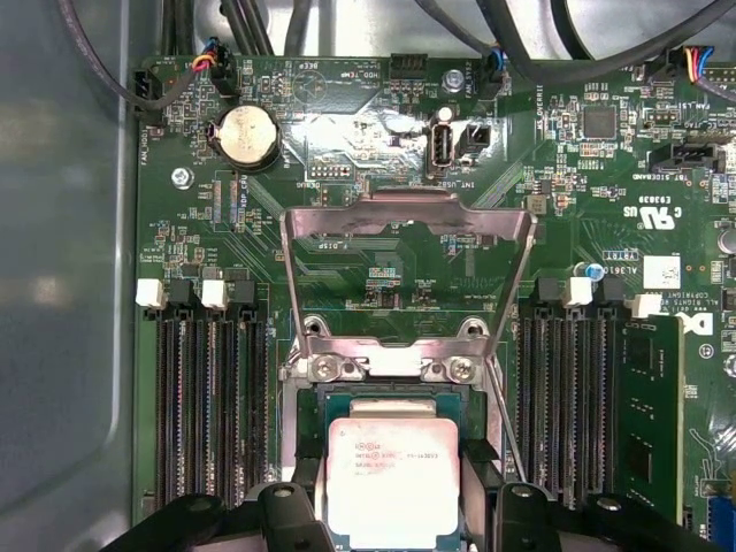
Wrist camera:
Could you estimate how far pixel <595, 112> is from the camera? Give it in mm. 163 mm
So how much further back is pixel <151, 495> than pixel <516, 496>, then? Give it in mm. 57 mm
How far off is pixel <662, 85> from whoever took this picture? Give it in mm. 163 mm
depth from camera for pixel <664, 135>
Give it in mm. 163 mm
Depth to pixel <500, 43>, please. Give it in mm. 132 mm
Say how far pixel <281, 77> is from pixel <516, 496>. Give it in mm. 151 mm
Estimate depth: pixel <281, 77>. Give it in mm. 163 mm
